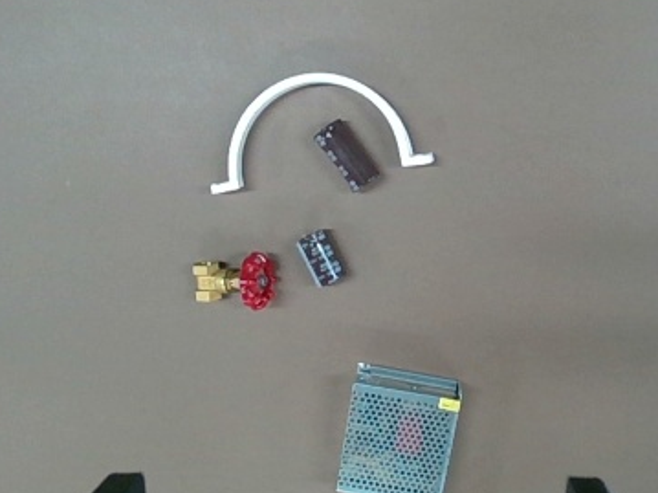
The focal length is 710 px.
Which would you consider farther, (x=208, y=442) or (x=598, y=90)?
(x=208, y=442)

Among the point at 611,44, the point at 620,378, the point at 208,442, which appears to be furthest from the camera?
the point at 208,442

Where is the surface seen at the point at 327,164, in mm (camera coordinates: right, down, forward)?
(0, -75, 654)

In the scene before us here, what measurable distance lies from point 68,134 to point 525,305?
452 mm

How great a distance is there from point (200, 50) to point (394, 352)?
13.00 inches

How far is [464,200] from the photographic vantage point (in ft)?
2.103

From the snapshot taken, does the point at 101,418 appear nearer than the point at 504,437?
No

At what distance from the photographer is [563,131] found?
619 mm

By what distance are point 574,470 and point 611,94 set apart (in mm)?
357

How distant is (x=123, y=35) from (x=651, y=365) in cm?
57.4

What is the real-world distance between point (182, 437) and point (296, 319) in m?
0.168

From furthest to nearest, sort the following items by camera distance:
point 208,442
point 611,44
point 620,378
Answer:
point 208,442
point 620,378
point 611,44

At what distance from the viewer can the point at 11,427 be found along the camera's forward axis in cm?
74.0

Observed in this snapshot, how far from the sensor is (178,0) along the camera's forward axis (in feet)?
2.126

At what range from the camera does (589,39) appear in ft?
1.977

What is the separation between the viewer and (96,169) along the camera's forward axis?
26.96 inches

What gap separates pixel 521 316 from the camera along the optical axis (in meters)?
0.651

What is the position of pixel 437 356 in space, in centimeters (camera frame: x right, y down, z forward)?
(10.3, 10.4, 66.8)

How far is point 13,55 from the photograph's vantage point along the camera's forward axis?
67.7cm

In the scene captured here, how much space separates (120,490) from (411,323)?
53.6 cm

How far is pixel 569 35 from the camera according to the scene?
0.605 meters

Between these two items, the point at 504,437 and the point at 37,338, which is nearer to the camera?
the point at 504,437

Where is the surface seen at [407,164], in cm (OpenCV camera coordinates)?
(7.0, -7.2, 62.0)
